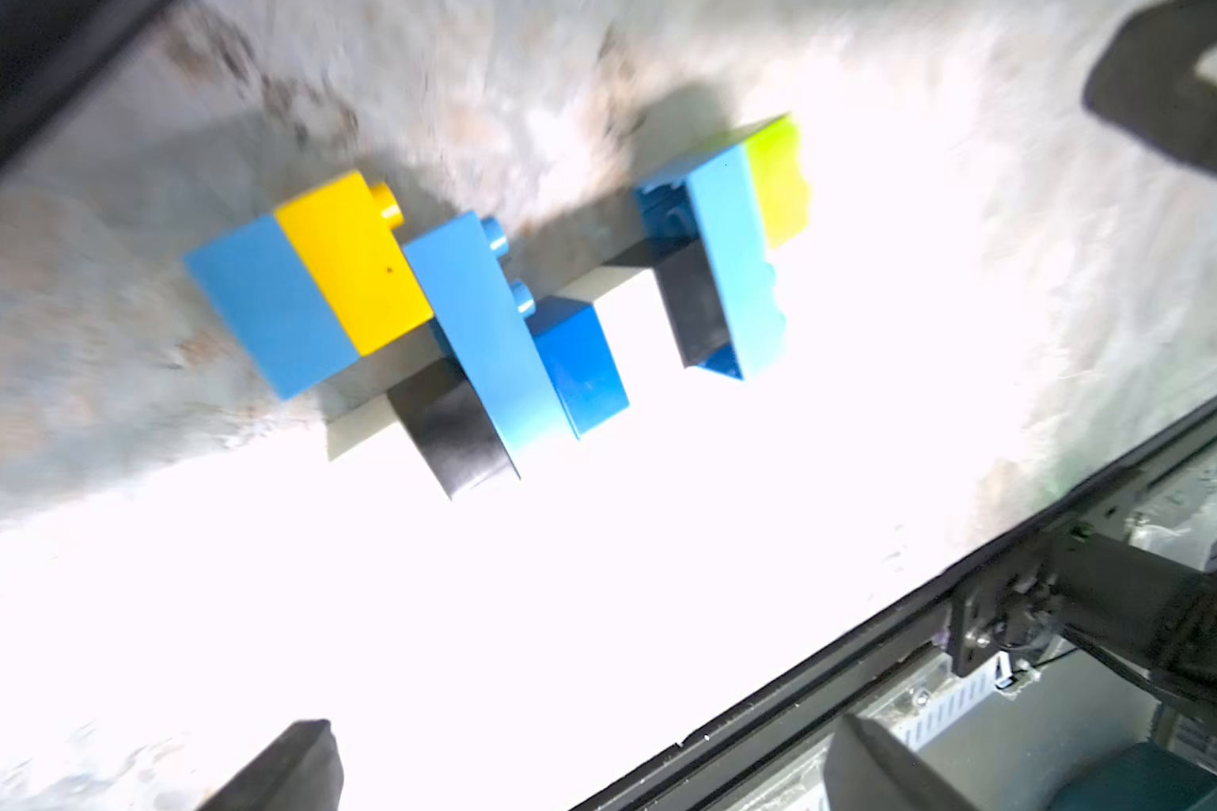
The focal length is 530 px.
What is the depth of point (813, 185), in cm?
20.0
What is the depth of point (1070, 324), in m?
0.303
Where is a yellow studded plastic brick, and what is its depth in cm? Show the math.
Pixel: (339, 223)
Edges: (317, 285), (396, 240)
Apparent size = sqrt((396 - 317)^2 + (285 - 240)^2) = 91 px
True size: about 2.0 cm
Distance = focal length * true size / apparent size = 530 * 2.0 / 91 = 11.6 cm
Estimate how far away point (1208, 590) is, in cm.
29.4
